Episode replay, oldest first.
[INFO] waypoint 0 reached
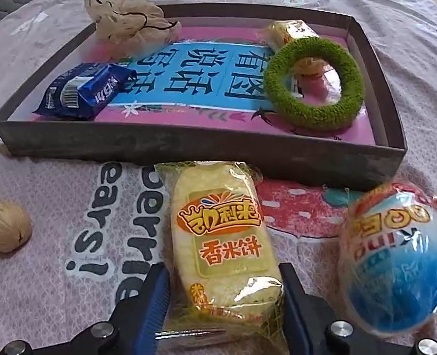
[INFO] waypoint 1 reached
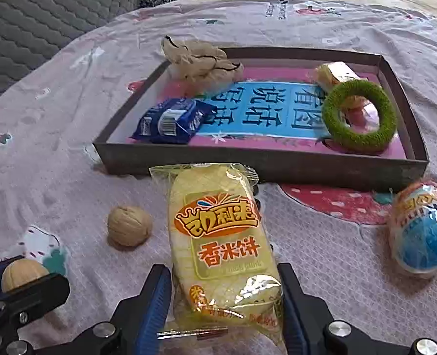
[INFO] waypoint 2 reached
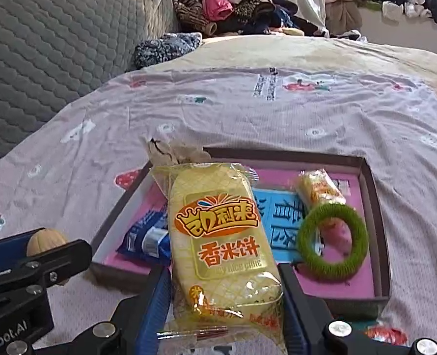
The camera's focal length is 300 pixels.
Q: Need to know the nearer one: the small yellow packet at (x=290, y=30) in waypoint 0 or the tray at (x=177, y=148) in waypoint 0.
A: The tray
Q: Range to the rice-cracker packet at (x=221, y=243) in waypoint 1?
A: Roughly 0.112 metres
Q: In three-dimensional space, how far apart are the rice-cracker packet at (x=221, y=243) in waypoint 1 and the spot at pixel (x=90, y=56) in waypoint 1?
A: Roughly 0.619 metres
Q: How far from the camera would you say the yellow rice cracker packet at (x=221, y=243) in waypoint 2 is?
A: Roughly 0.112 metres
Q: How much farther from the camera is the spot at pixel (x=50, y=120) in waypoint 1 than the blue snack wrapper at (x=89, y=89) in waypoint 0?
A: 0.179 metres
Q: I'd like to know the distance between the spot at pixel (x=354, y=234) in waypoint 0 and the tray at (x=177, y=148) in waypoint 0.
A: Roughly 0.111 metres
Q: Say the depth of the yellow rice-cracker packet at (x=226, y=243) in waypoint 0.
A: Roughly 0.112 metres
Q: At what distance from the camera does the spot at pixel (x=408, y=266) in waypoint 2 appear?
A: Roughly 0.260 metres
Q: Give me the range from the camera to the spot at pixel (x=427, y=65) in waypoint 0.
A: Roughly 0.264 metres
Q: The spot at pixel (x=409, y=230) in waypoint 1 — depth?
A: Roughly 0.143 metres
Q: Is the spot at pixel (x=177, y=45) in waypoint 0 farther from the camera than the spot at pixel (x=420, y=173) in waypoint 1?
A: Yes
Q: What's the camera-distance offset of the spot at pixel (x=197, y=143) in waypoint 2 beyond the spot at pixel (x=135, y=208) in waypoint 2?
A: Roughly 0.119 metres
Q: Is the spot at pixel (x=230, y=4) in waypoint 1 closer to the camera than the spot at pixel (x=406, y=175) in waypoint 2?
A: No
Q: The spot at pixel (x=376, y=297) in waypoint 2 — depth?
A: Roughly 0.233 metres
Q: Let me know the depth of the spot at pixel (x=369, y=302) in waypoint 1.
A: Roughly 0.147 metres
